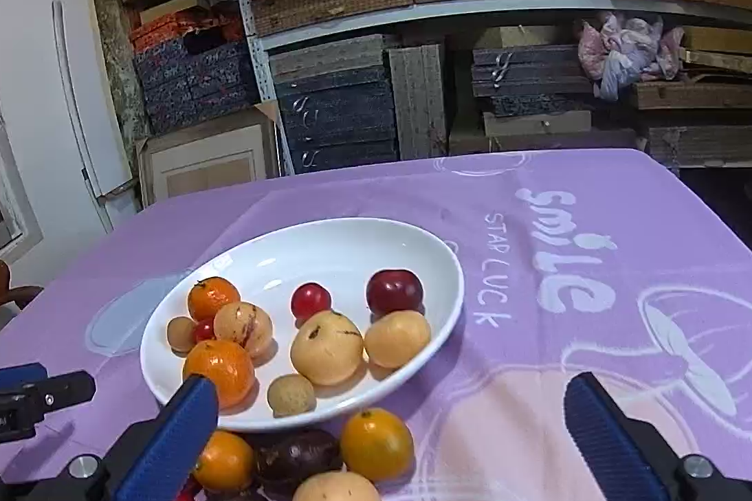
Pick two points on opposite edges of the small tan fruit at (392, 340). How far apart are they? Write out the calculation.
True size ≈ 4.2 cm
Opposite edges: (368, 356), (426, 320)
Apparent size = √((426 - 368)² + (356 - 320)²) = 68 px
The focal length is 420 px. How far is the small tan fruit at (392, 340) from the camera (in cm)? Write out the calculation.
Depth = focal length × true size / apparent size = 420 × 4.2 / 68 = 25.9 cm
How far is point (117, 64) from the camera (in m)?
1.323
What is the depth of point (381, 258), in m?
0.385
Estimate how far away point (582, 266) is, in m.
0.346
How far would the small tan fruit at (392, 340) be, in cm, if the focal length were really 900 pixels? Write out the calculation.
Depth = focal length × true size / apparent size = 900 × 4.2 / 68 = 55.6 cm
